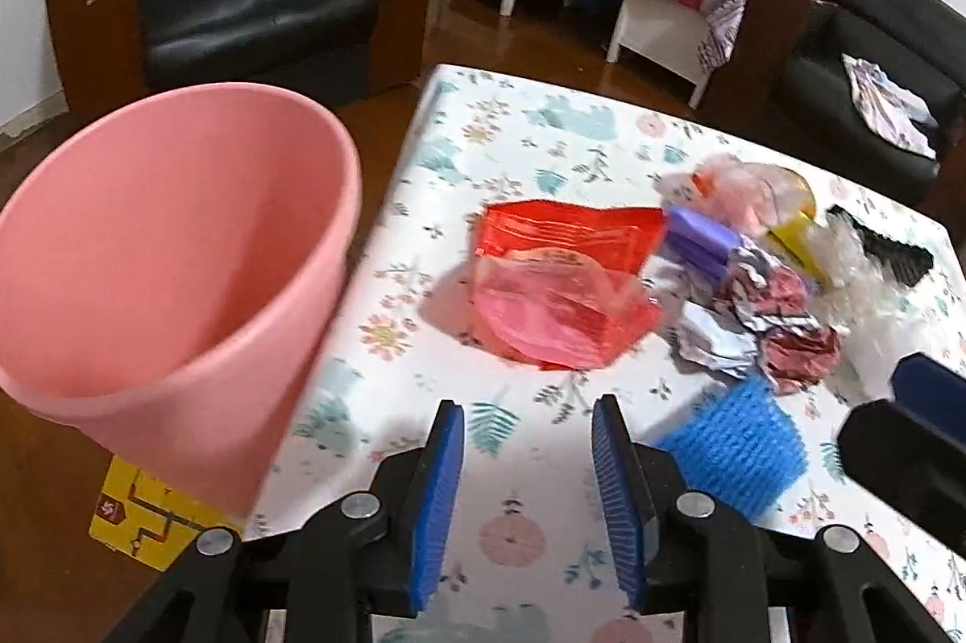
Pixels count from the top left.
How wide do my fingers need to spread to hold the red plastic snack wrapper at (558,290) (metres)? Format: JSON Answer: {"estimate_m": 0.075}
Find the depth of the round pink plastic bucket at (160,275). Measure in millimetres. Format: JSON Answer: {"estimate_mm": 288}
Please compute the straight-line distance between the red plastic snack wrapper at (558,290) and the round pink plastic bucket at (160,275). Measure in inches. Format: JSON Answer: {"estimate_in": 11.3}
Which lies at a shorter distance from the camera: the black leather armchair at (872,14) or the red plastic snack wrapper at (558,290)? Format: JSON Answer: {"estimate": "red plastic snack wrapper"}
